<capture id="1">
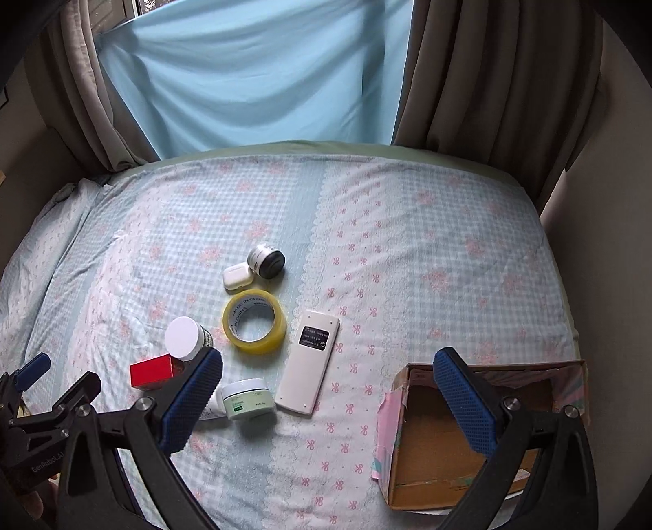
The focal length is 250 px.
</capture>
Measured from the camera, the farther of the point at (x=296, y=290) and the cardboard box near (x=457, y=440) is the point at (x=296, y=290).
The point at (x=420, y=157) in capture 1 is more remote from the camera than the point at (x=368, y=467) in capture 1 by 31 centimeters.
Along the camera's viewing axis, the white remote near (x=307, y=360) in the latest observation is 35 centimeters out.
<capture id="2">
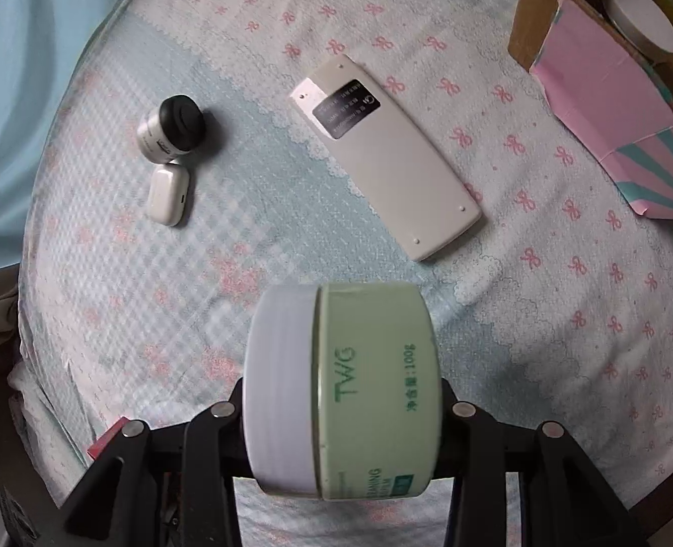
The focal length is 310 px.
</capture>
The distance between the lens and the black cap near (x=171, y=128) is 20 centimeters.
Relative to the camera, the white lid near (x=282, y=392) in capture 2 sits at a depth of 6 centimeters.
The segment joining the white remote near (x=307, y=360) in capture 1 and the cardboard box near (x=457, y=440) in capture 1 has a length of 26 centimeters.
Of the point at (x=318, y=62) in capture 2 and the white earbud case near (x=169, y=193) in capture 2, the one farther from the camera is the white earbud case near (x=169, y=193) in capture 2.
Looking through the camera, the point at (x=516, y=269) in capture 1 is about 40 centimeters away.
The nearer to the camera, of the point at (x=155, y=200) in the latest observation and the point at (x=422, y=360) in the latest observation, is the point at (x=422, y=360) in the latest observation.
